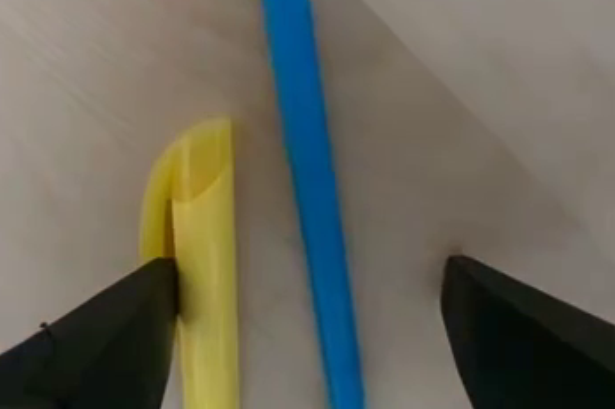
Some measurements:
Can you tell me how I should move the hand, sideways, vertically and forward or back, to get to the blue pen? No need to be exact.
=> 2 mm to the left / 23 mm up / 1 mm back
Aligning with the yellow pencil. Lateral correction? Vertical correction? No need to be exact.
=> 21 mm to the left / 4 mm up
